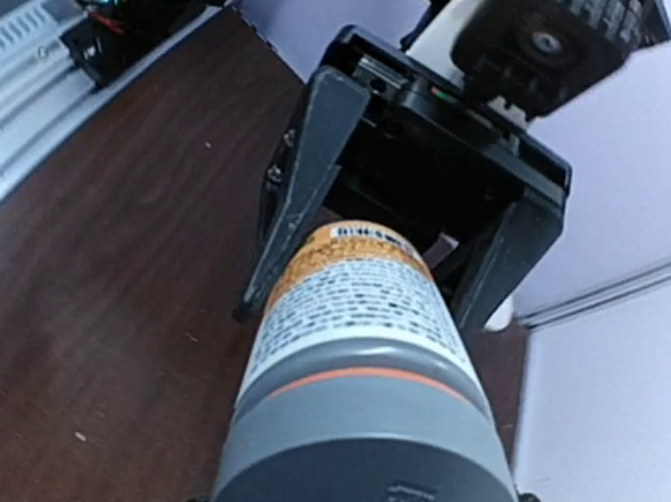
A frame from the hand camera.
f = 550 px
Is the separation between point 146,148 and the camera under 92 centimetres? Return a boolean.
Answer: True
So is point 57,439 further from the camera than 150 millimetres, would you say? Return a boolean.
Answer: True
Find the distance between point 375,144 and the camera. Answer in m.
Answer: It's 0.181 metres away.
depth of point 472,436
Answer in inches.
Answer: The depth is 3.0 inches.
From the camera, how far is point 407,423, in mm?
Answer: Estimated at 72 millimetres.
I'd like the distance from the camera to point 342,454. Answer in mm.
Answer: Approximately 70 millimetres.
